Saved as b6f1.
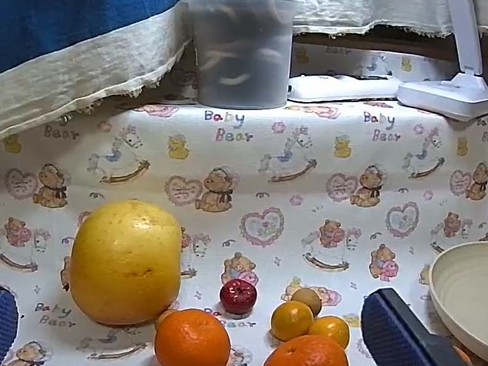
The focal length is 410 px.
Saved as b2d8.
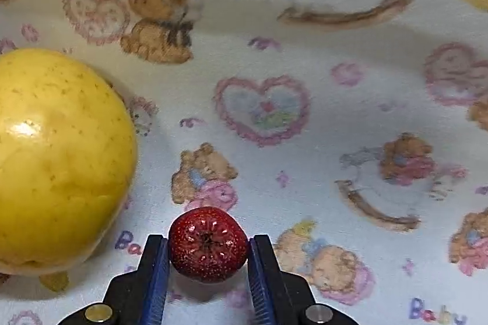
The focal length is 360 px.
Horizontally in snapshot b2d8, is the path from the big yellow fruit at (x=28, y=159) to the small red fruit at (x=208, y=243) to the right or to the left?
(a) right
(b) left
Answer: (a) right
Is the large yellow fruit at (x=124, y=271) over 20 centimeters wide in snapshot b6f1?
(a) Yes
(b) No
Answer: (b) No
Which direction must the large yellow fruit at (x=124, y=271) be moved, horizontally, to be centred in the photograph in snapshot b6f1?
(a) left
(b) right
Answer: (b) right
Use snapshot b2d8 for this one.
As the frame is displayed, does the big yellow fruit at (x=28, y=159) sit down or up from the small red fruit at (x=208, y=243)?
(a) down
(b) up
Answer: (b) up
